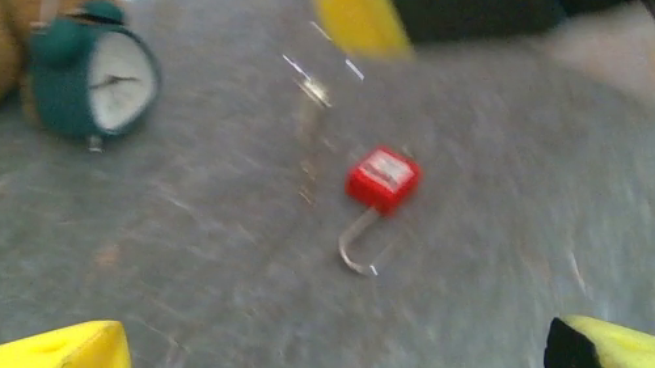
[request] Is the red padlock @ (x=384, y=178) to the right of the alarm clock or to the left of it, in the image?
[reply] right
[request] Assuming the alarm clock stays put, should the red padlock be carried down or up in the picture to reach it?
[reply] up
